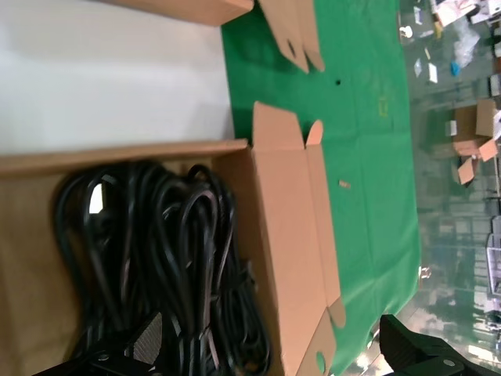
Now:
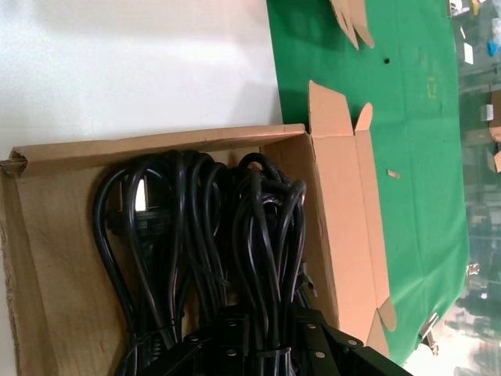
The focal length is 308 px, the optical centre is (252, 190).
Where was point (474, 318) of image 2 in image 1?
[444, 324]
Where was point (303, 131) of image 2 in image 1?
[245, 145]
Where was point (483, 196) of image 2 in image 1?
[449, 207]
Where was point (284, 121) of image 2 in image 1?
[235, 136]
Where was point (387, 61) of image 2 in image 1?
[338, 82]
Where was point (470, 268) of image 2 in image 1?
[422, 272]
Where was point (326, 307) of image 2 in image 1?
[268, 301]
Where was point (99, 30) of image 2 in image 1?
[65, 56]
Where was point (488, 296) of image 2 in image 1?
[455, 303]
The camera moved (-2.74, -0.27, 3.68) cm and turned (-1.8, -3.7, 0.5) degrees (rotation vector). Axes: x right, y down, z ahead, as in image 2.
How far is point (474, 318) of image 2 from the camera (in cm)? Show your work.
Same point in image 1: (444, 324)
Lens distortion: small
Corrected for the turn = (444, 324) rotated by (1.8, 3.7, -0.5) degrees = (471, 316)
Parallax in x = 471 - 474 = -3 px, too small to triangulate
Estimated depth ≈ 356.0 cm
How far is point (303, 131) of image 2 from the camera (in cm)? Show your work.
Same point in image 1: (245, 145)
Lens distortion: small
Corrected for the turn = (245, 145) rotated by (1.8, 3.7, -0.5) degrees = (264, 135)
Parallax in x = 264 - 303 = -39 px
Pixels from centre = 264 - 252 = 12 px
Depth = (focal length × move right - pixels from centre × move ahead) / parallax = (308 × (-2.74) - 12 × 3.68) / (-39) = (-843.92 - 44.16) / (-39) = -888.08 / (-39) = 22.8 cm
